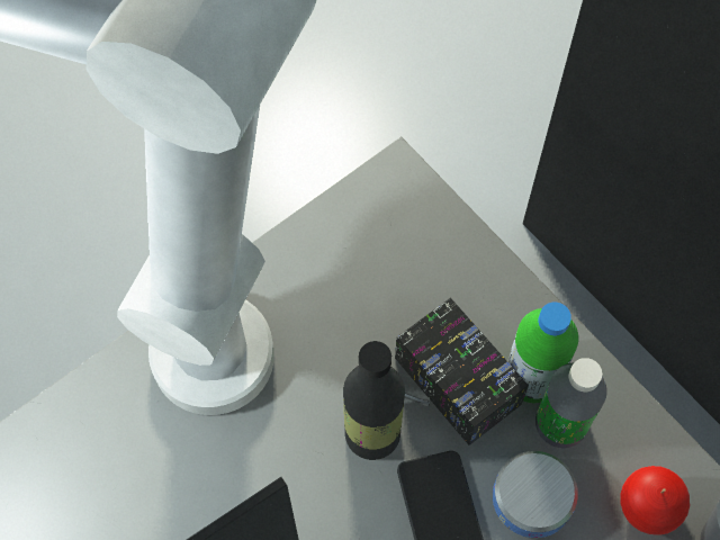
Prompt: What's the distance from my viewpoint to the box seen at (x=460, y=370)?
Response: 4.1 feet

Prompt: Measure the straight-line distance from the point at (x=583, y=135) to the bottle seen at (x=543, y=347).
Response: 2.1 feet

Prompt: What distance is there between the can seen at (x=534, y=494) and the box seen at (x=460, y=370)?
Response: 0.5 feet

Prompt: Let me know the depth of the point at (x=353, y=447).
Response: 4.1 feet

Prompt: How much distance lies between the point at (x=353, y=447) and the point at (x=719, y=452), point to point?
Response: 2.9 feet

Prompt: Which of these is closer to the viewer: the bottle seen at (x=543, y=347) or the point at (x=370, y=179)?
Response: The bottle seen at (x=543, y=347)

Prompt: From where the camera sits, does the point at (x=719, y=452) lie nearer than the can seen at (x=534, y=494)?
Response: No

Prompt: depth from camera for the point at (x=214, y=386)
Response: 4.2 feet

